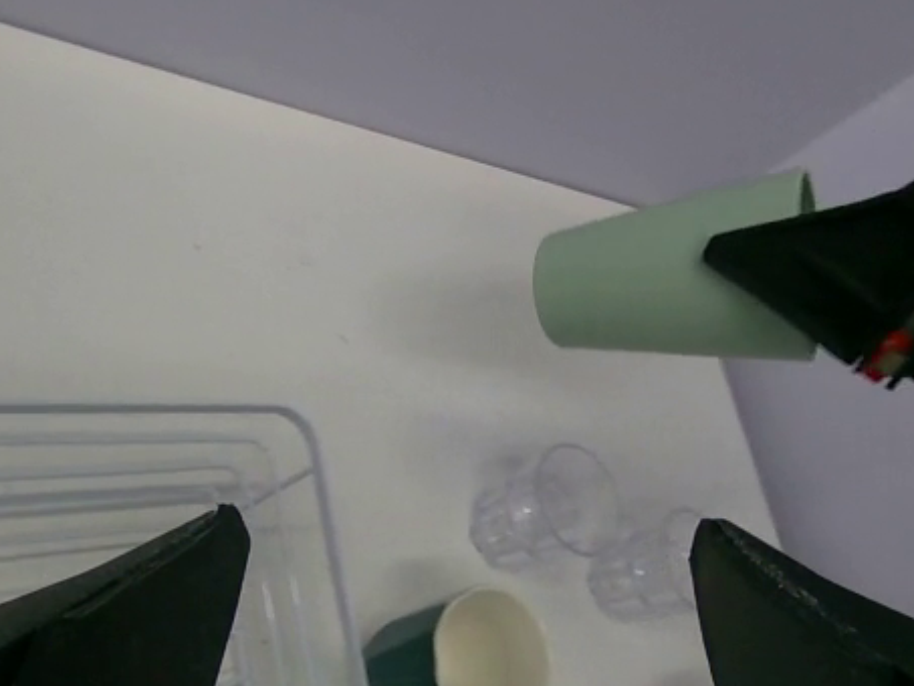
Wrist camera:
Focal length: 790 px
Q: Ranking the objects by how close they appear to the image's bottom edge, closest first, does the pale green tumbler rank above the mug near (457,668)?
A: no
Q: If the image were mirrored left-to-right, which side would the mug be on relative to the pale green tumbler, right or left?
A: right
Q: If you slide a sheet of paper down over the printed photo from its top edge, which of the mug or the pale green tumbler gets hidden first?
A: the pale green tumbler
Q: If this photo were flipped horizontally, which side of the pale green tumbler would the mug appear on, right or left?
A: right
